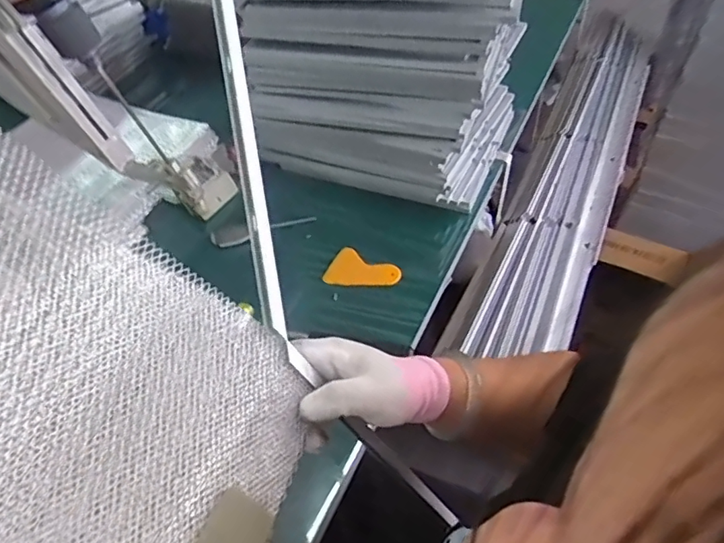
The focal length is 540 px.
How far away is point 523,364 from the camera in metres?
0.474

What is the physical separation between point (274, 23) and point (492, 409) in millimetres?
555

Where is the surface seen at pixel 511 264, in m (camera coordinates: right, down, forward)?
(0.295, -0.014, 1.062)

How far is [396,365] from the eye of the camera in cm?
41.9

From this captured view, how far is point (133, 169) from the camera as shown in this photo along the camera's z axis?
1.344 ft

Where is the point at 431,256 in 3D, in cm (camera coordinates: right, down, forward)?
(11.5, -2.5, 88.7)

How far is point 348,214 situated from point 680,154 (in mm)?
1023

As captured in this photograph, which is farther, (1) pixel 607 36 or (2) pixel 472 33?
(1) pixel 607 36

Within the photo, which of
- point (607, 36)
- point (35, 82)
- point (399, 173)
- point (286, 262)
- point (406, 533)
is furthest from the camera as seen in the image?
point (607, 36)

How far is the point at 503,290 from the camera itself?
111.2 centimetres

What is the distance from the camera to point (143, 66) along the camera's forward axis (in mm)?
1301

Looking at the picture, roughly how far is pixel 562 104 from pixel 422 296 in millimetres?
746

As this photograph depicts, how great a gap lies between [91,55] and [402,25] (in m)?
0.430

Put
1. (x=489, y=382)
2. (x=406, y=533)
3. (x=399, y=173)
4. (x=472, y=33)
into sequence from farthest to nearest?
(x=399, y=173) → (x=406, y=533) → (x=472, y=33) → (x=489, y=382)

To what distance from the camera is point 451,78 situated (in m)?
0.663

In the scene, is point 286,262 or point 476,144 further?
point 286,262

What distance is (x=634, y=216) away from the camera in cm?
157.5

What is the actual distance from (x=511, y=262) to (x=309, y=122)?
50.0 cm

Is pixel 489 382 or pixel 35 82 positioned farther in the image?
pixel 489 382

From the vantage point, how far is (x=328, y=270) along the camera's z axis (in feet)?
2.506

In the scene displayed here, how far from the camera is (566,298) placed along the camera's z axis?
3.510 ft

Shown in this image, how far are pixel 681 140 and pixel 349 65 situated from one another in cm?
108.9

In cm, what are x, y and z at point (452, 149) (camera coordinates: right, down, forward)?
(12.3, -16.6, 72.7)
